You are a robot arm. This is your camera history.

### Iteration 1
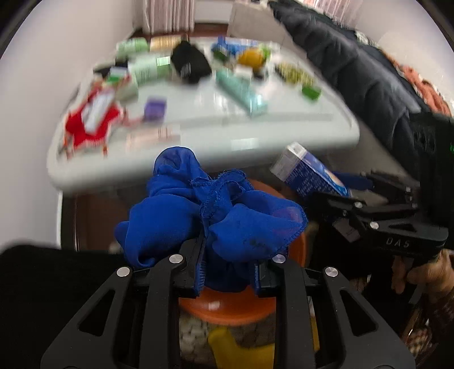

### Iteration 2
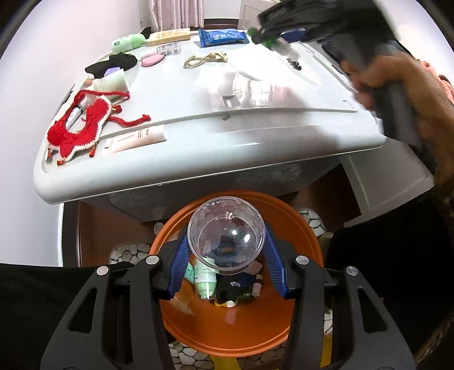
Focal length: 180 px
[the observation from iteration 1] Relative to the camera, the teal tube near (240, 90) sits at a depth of 27 centimetres.
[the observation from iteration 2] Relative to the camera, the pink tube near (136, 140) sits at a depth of 16 centimetres.
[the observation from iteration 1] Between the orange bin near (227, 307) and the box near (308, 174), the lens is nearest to the box.
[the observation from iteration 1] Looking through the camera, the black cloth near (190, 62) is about 26 centimetres away.
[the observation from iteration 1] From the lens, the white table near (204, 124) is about 24 centimetres away.
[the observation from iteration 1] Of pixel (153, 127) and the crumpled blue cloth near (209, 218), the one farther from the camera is pixel (153, 127).
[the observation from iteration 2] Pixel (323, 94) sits 25 centimetres from the camera.
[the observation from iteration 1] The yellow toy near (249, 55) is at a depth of 30 centimetres.
